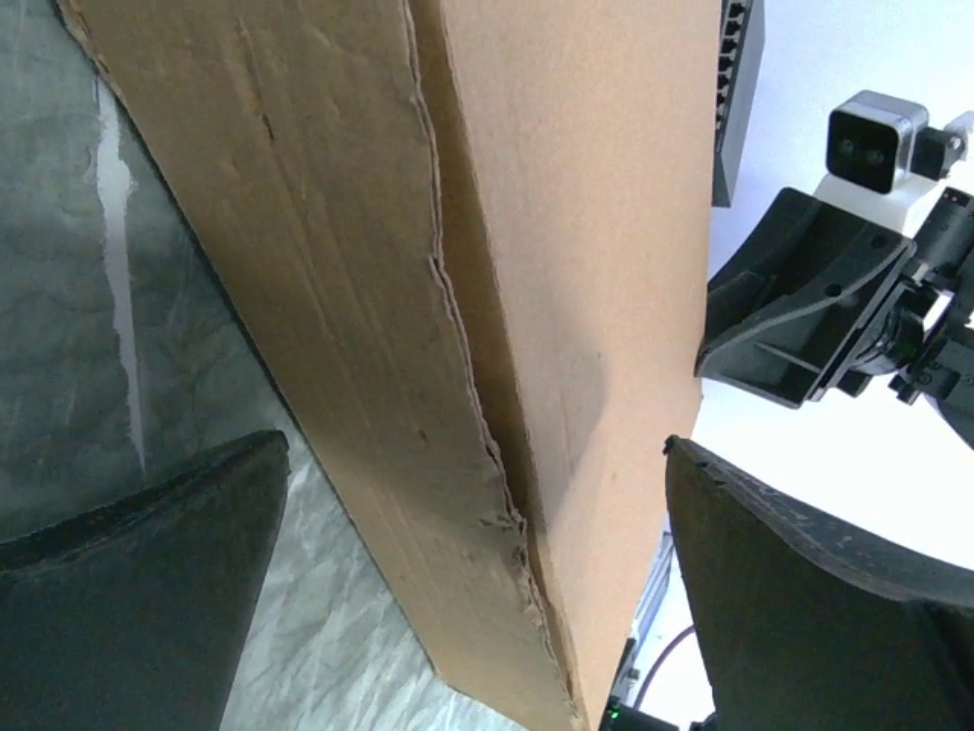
(1) I'd like the distance from the camera to the cardboard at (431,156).
Solution: 8.4 cm
